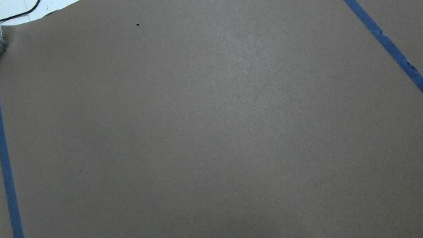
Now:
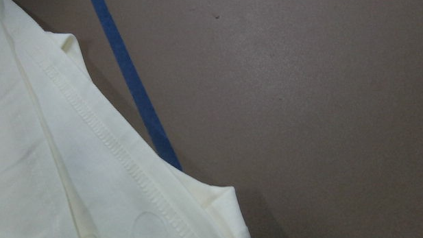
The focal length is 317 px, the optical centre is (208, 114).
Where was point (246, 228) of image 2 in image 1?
out of view
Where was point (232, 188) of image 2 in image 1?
out of view
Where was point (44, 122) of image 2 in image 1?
out of view
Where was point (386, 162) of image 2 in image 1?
out of view
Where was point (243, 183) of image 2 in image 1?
out of view
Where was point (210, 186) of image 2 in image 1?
out of view
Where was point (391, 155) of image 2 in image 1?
out of view
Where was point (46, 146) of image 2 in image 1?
out of view
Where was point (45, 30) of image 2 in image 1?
out of view
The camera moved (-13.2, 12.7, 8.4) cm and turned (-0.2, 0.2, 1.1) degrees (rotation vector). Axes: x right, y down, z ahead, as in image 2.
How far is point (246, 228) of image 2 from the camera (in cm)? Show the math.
Match in image 1: out of view, so can't triangulate
Estimated depth ~ 17.2 cm
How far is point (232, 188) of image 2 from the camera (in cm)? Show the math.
Match in image 1: out of view, so can't triangulate
Estimated depth ~ 18.0 cm
